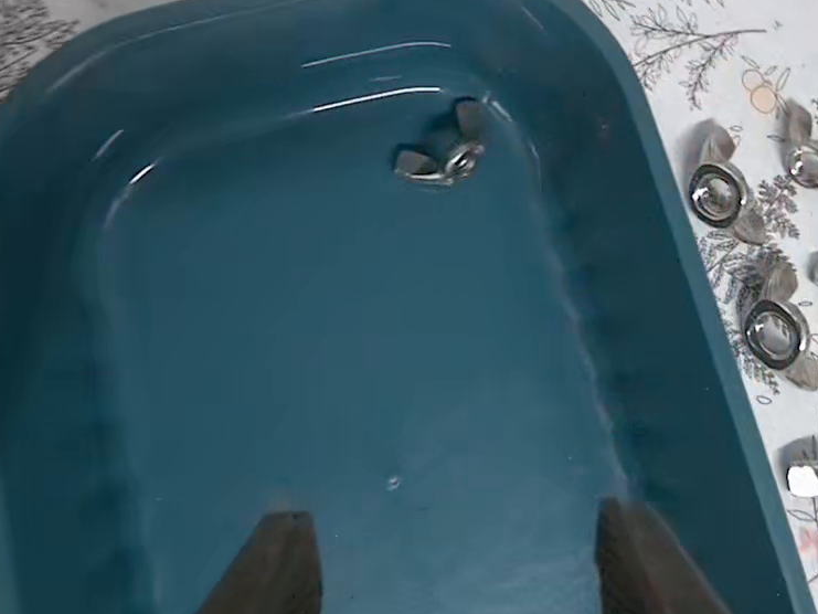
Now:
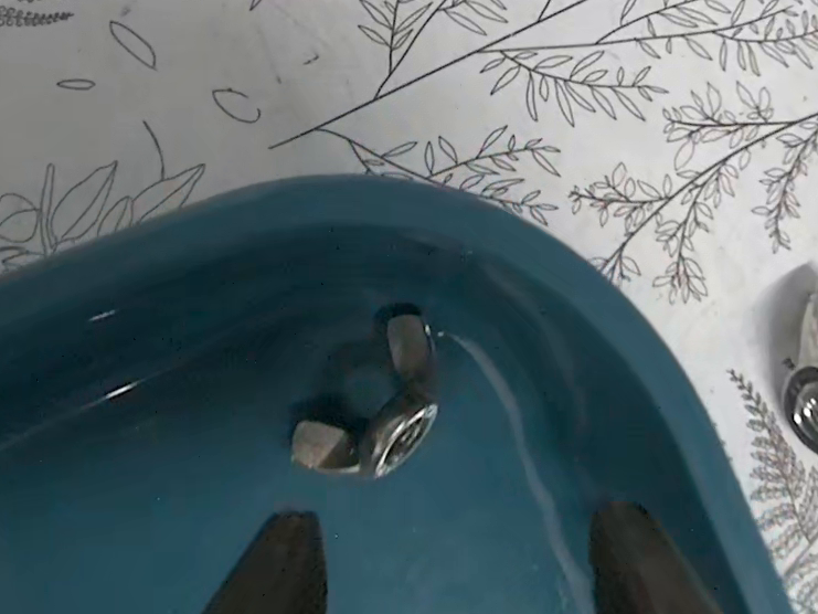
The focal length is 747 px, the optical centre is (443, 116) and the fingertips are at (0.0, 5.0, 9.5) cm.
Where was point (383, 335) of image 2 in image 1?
[455, 111]
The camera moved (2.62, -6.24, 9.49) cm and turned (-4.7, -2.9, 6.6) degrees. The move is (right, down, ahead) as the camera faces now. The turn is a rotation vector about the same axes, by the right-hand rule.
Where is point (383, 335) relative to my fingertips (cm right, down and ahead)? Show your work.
Same point in image 1: (455, 111)
Lens distortion: small
With the camera's turn undone = (455, 111) rotated by (4.7, 2.9, -6.6) degrees = (489, 46)
Parallax in y = 46 - 335 = -289 px
Pixels from centre = 46 - 116 = -70 px
Depth = (focal length × move down - pixels from centre × move ahead) / parallax = (747 × (-6.24) - (-70) × 9.49) / (-289) = (-4661.28 - (-664.3)) / (-289) = -3996.98 / (-289) = 13.8 cm
Right of the camera ≈ -1.1 cm
Down from the camera ≈ 3.8 cm
Offset = (right, down, depth) - fingertips = (-1.1, 3.8, 13.8) - (0.0, 5.0, 9.5) = (-1.1, -1.2, 4.3) cm
Between the fingers? no
